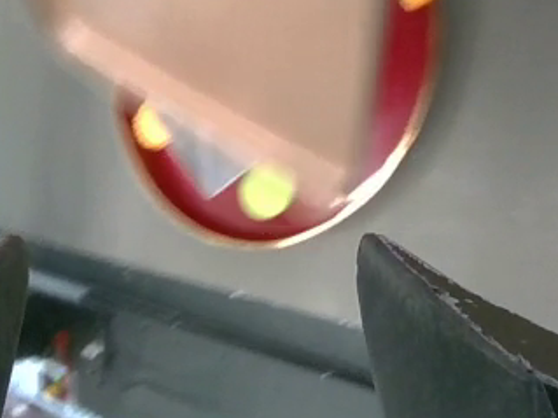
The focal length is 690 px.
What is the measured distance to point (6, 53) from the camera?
2.430 feet

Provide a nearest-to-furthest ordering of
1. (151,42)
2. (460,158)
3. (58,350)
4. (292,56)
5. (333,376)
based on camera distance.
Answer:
1. (292,56)
2. (151,42)
3. (460,158)
4. (333,376)
5. (58,350)

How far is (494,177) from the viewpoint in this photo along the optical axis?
1.430ft

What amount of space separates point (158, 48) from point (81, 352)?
16.92 inches

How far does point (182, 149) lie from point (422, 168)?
187 mm

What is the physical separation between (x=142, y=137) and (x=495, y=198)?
11.73 inches

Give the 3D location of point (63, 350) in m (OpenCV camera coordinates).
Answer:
(-0.214, 0.140, 0.672)

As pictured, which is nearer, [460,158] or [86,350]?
[460,158]

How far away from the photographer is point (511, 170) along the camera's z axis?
16.95 inches

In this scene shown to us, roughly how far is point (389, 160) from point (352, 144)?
0.629ft

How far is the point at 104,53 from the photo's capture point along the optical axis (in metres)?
0.338

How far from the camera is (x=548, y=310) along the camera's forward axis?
0.423 m

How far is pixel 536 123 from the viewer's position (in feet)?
1.379

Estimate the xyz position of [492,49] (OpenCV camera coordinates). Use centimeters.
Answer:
(13.1, -9.9, 43.2)

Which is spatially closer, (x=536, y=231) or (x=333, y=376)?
(x=536, y=231)

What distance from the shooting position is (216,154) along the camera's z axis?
20.24 inches

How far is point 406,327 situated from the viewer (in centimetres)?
11.8

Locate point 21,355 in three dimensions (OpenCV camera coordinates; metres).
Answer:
(-0.273, 0.156, 0.714)

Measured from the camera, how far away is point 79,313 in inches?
25.90

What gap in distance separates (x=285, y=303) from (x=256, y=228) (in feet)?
0.200

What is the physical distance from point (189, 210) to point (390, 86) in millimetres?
195

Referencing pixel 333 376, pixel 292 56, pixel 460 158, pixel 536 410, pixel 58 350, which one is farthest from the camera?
pixel 58 350

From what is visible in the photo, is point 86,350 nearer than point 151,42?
No
